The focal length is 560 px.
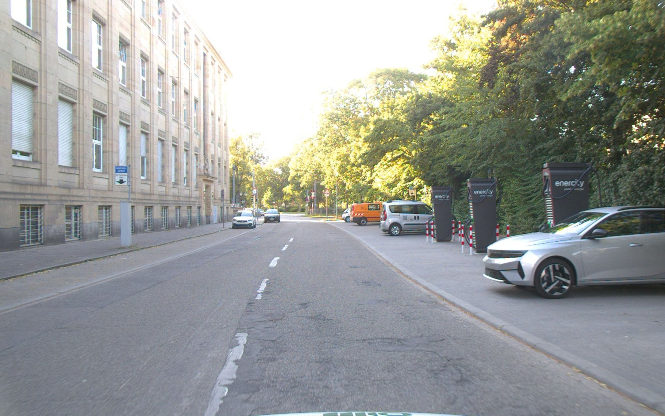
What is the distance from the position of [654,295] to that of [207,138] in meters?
45.0

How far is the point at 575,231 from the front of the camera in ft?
32.6

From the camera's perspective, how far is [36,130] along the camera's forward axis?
68.1ft

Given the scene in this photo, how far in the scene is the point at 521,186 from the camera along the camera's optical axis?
23369 millimetres

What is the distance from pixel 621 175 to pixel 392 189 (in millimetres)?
37304

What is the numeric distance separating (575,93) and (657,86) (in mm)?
1730

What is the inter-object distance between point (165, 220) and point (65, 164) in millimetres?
13984

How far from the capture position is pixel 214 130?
2113 inches

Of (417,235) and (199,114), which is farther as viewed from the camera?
(199,114)

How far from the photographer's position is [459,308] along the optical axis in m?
9.11

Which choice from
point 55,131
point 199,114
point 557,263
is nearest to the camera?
point 557,263

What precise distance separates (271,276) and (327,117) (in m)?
55.3

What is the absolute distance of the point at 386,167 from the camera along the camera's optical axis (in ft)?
157

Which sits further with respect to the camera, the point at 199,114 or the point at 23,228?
the point at 199,114

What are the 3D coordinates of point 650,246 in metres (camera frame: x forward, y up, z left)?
(9.42, -0.67, -5.26)

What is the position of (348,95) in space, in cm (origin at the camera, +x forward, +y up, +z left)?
(7330, 1361, -140)

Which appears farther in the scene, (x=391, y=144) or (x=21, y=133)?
(x=391, y=144)

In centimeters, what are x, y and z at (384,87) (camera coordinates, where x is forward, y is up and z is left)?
(6527, 1296, -544)

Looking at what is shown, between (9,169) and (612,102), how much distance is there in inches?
739

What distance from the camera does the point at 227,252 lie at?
21.3 m

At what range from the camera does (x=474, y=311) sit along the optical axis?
8584 millimetres

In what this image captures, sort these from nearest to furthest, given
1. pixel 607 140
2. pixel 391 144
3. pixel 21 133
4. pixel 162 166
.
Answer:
pixel 607 140
pixel 21 133
pixel 162 166
pixel 391 144

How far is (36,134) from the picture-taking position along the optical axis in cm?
2075
